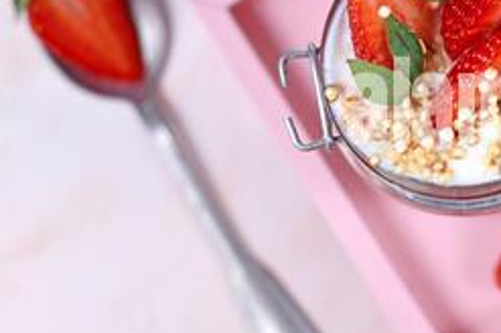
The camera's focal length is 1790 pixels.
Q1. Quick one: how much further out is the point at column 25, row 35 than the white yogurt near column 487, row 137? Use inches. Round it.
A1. 5 inches

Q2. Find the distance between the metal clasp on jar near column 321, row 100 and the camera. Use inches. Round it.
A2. 19 inches

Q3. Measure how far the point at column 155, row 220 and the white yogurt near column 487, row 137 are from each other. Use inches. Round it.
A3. 7 inches

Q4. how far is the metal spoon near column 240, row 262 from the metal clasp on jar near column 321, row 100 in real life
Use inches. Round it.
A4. 5 inches

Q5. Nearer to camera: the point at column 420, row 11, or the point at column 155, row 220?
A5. the point at column 420, row 11

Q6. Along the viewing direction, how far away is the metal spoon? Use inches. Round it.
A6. 23 inches

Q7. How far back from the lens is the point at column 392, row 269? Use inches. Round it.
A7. 22 inches

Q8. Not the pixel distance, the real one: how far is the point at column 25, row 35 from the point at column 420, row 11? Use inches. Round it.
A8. 7 inches

